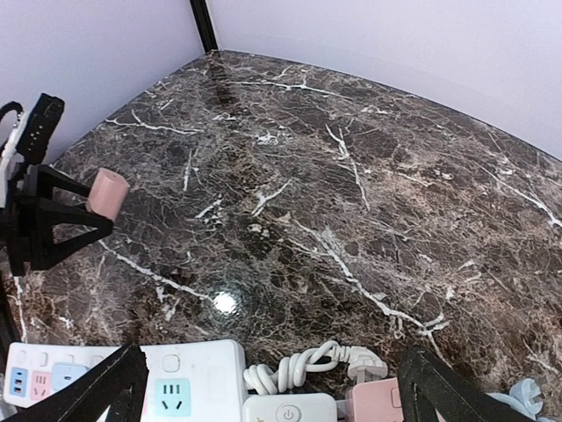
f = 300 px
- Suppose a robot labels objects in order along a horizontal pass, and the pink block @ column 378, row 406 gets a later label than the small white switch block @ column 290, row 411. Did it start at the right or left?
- Left
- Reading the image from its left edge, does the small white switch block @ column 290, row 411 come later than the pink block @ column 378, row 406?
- No
